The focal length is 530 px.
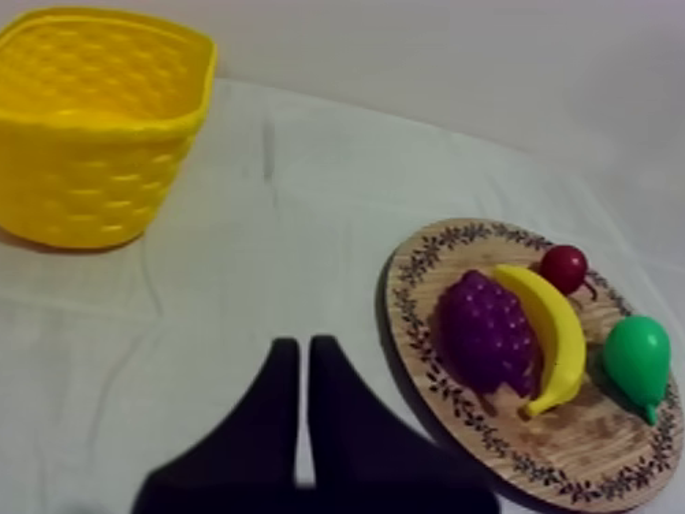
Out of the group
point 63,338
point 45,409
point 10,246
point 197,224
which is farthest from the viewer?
point 197,224

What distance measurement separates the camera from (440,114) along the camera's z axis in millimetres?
726

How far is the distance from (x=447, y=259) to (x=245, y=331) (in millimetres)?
212

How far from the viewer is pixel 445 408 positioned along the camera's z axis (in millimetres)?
350

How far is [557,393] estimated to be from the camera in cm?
37.9

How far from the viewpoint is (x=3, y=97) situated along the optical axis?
1.216ft

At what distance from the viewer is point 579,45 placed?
676 mm

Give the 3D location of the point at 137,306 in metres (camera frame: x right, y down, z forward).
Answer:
(-0.141, 0.035, 0.344)

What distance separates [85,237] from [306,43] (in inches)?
16.32

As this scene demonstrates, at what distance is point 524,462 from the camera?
1.108 feet

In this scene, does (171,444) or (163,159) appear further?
(163,159)

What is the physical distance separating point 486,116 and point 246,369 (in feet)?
1.83

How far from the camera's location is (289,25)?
0.62 m

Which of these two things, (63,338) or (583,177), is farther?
(583,177)

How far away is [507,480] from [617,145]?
2.235 feet

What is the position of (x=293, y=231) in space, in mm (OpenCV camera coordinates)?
(-43, -22, 462)

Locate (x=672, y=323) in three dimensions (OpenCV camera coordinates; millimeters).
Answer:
(419, 82, 571)

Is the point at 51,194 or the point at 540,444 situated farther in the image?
the point at 540,444

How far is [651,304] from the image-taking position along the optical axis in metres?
0.59

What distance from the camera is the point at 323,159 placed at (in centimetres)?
57.1

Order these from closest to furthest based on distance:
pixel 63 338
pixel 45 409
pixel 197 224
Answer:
1. pixel 45 409
2. pixel 63 338
3. pixel 197 224

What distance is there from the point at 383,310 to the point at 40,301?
26.1cm

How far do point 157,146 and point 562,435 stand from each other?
0.36m
